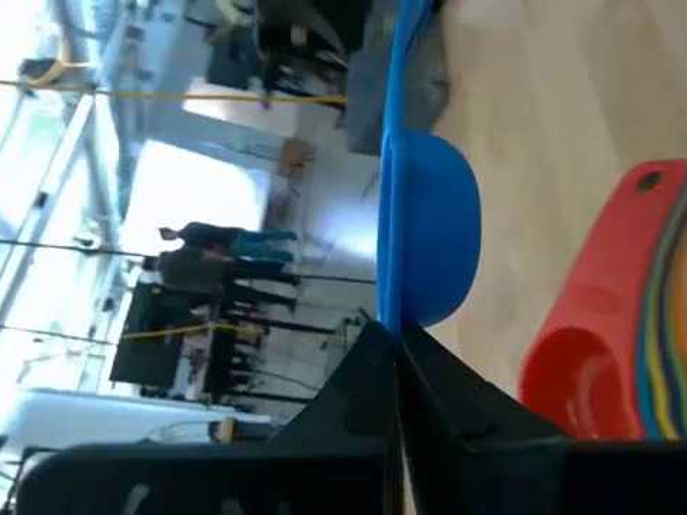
Please give distance of the surface at (269, 408) from the surface at (57, 163). In m, please. Reply in plain English.
Just about 2.30 metres.
depth of the surface at (37, 29)
In m, please. Reply in plain English.
3.46 metres.
Does the surface at (57, 163) fall at a range of less than 2.3 metres from the camera?
no
Give me the depth of the surface at (514, 213). In m, please. Reply in plain English.
It's roughly 0.37 metres from the lens.
